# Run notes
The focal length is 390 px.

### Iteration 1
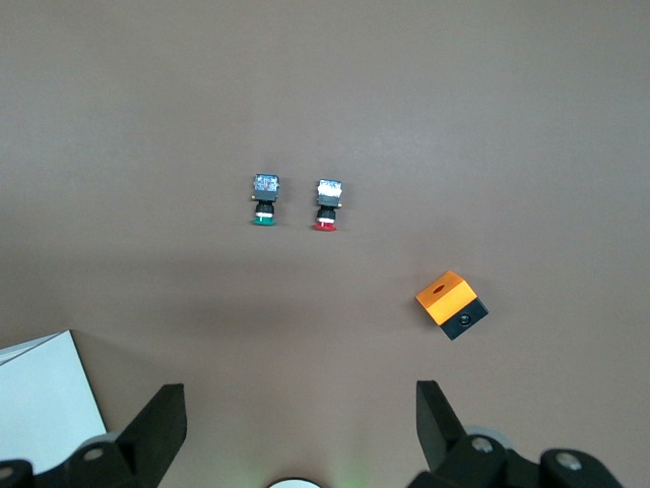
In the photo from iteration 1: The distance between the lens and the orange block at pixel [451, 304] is 580 mm.

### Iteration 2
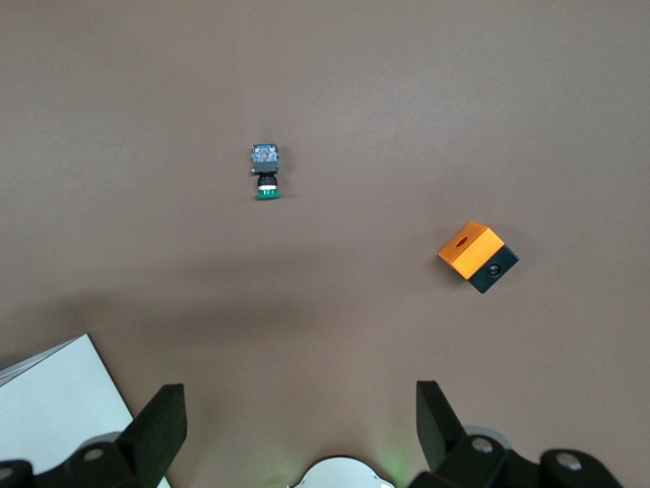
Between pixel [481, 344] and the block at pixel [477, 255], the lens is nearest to the block at pixel [477, 255].

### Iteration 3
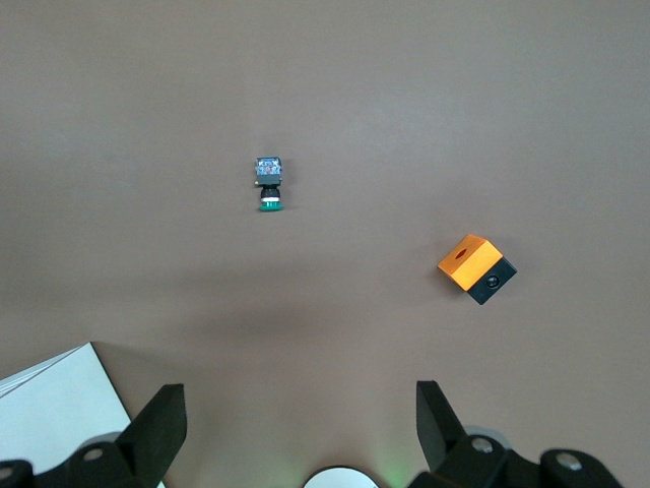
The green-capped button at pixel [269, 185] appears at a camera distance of 594 mm.

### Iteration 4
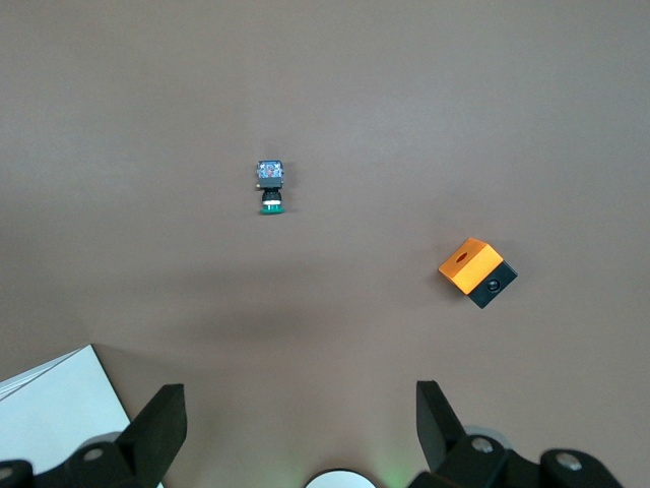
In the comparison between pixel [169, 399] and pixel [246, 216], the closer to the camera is pixel [169, 399].
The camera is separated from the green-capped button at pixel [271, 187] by 588 mm.
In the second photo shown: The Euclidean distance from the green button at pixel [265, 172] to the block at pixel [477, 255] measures 323 mm.
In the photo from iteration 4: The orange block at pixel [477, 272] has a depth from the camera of 552 mm.
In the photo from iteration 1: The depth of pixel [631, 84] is 606 mm.
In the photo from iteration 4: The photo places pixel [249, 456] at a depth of 685 mm.
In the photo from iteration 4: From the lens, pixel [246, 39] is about 580 mm away.
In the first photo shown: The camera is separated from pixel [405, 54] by 602 mm.
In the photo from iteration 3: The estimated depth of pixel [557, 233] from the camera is 616 mm.
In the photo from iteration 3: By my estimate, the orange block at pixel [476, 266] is 551 mm from the camera.
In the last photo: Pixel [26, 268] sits 638 mm from the camera.
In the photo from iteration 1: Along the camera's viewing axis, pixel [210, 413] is 686 mm out.
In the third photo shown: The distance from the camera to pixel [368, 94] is 588 mm.
